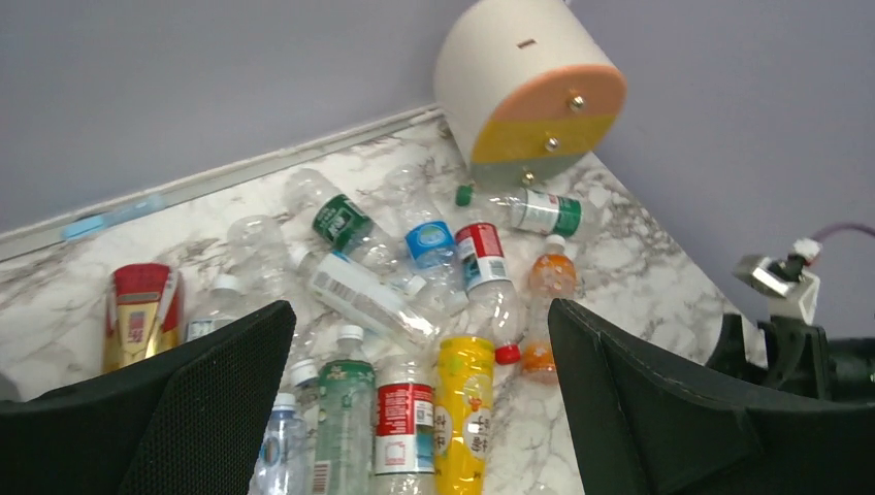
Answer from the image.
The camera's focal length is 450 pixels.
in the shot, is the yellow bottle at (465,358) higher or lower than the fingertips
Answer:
The yellow bottle at (465,358) is lower in the shot.
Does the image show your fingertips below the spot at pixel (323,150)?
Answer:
Yes.
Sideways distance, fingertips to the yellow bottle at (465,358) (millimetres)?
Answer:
The arm's lateral step to align the jaws with the yellow bottle at (465,358) is 36 mm right.
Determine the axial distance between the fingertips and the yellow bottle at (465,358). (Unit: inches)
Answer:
The fingertips would come level with the yellow bottle at (465,358) after a forward move of 6 in.
